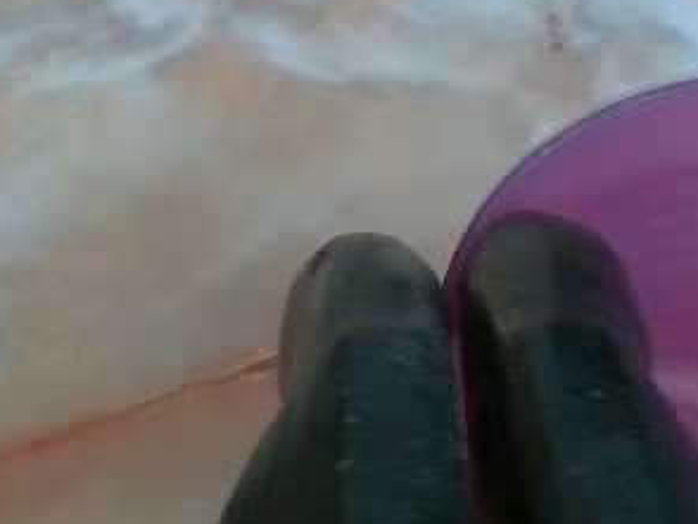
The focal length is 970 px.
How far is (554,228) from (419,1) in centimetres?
15.7

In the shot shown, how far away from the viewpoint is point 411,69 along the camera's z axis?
0.23 meters

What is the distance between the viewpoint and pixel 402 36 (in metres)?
0.23

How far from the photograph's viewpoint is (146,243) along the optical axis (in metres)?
0.20

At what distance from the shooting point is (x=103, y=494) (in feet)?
0.57

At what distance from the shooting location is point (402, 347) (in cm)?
7.5

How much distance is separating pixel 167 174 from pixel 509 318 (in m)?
0.14

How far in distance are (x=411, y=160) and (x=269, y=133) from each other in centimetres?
3.3

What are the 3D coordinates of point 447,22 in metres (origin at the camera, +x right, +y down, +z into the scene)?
(0.025, -0.060, 0.238)

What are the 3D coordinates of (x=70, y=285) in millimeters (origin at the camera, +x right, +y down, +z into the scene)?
(-56, 5, 196)

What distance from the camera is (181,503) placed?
0.566ft

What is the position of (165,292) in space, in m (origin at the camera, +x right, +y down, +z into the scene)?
(-0.037, 0.006, 0.196)

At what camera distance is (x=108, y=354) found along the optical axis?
0.19m

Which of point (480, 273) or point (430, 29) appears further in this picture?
point (430, 29)

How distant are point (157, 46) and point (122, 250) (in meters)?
0.06

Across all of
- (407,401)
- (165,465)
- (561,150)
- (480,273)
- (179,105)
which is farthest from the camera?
(179,105)

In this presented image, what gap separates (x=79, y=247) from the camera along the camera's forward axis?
0.659 feet

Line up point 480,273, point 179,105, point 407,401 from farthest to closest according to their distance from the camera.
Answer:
point 179,105 > point 480,273 > point 407,401

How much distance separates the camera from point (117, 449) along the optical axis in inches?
7.00

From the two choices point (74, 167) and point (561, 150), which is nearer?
point (561, 150)

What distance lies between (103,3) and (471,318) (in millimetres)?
182

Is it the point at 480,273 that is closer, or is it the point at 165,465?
the point at 480,273
